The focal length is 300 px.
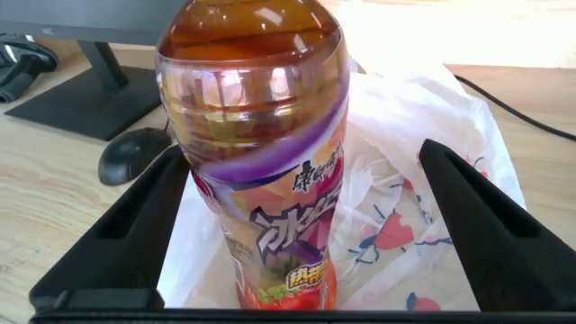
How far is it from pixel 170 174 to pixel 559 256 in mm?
109

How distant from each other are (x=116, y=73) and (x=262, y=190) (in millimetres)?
492

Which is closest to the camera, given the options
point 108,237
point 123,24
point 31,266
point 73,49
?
point 108,237

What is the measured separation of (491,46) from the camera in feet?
1.409

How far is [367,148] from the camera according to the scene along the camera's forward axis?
0.287m

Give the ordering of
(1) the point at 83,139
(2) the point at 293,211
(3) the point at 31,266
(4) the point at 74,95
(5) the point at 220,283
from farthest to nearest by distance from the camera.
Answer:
1. (4) the point at 74,95
2. (1) the point at 83,139
3. (3) the point at 31,266
4. (5) the point at 220,283
5. (2) the point at 293,211

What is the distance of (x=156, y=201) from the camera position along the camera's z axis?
0.087m

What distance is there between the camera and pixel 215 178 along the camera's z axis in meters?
0.090

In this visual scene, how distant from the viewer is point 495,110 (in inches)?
14.03

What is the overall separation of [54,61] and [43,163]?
1.066 ft

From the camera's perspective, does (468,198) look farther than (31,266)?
No

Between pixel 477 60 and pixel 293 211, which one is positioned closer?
pixel 293 211

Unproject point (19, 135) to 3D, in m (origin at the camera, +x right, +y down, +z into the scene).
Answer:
(-0.391, -0.040, 0.431)

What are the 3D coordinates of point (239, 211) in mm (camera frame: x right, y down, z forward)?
(-15, 17, 99)

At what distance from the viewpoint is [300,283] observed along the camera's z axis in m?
0.135

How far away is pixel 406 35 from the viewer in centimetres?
45.8

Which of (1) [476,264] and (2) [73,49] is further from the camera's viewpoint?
(2) [73,49]

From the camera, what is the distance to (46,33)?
398mm

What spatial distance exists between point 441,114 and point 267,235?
18.6cm

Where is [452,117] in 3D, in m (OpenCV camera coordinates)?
(0.127, -0.035, 0.223)

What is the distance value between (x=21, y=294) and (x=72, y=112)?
0.298 meters

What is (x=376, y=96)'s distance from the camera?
0.806ft

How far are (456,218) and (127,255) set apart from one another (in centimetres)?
9.7
